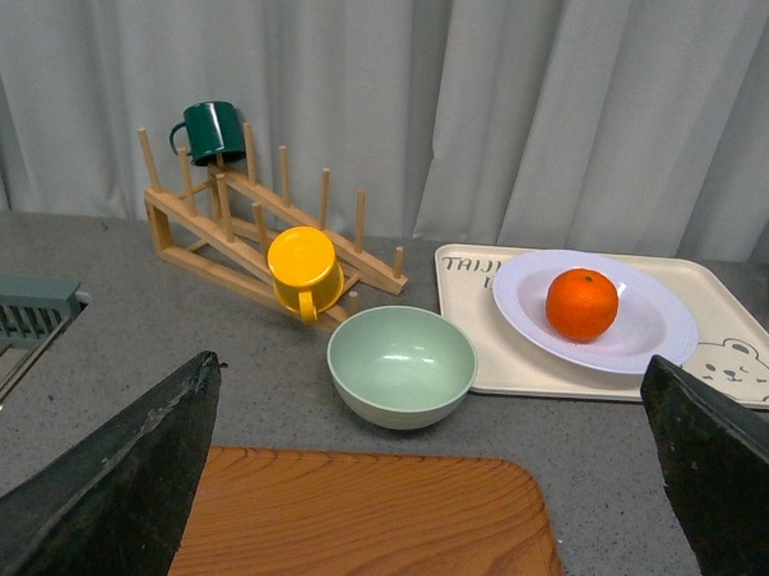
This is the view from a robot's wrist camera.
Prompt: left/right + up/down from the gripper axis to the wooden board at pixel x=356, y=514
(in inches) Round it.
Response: 1 in left, 11 in down.

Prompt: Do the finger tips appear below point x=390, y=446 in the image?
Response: No.

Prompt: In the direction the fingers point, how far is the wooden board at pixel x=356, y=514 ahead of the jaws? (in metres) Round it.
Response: 0.16 m.

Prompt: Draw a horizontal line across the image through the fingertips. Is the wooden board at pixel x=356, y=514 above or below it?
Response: Below.

